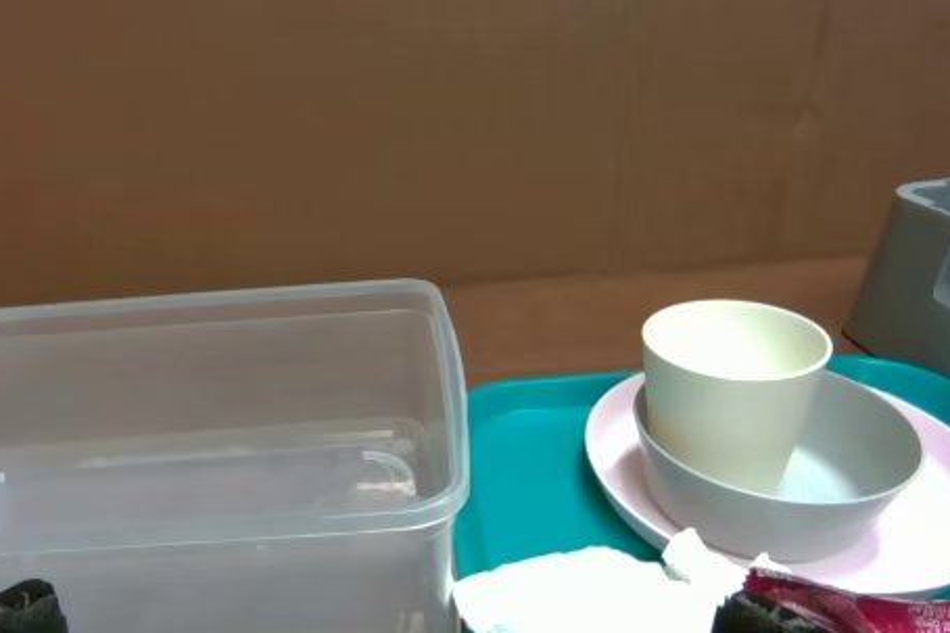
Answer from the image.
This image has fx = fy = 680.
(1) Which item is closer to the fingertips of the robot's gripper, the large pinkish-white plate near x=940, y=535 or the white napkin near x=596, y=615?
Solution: white napkin
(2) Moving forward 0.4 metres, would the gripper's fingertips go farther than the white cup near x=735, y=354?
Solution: Yes.
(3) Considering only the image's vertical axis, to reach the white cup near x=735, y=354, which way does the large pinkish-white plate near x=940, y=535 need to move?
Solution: up
